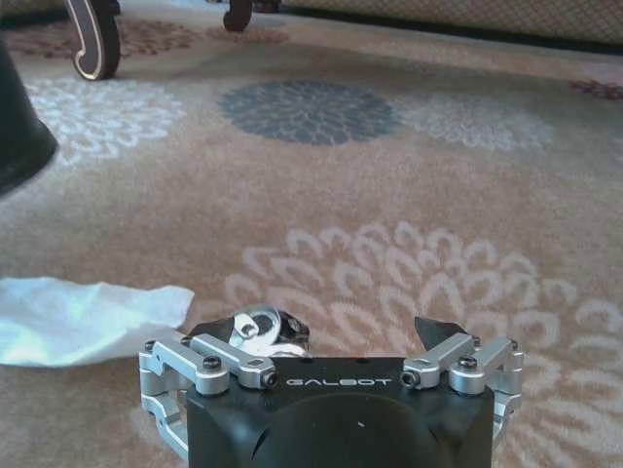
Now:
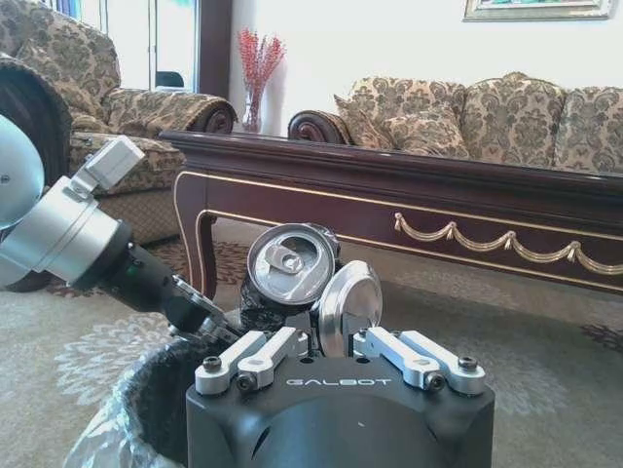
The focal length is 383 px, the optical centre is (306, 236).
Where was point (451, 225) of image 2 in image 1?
out of view
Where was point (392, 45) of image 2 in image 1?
out of view
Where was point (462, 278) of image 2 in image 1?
[437, 47]
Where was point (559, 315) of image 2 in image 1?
[545, 74]
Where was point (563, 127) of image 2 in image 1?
out of view
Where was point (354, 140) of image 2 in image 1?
out of view
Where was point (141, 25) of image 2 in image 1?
out of view
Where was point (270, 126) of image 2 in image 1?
out of view
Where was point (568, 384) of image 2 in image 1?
[556, 125]
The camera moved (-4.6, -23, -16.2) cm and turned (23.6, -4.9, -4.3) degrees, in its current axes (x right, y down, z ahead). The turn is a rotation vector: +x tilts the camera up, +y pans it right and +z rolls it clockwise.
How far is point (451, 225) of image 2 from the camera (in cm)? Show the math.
Match in image 1: out of view, so can't triangulate
Depth ≈ 78.9 cm
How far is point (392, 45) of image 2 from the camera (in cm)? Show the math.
Match in image 1: out of view, so can't triangulate
Depth ≈ 271.1 cm
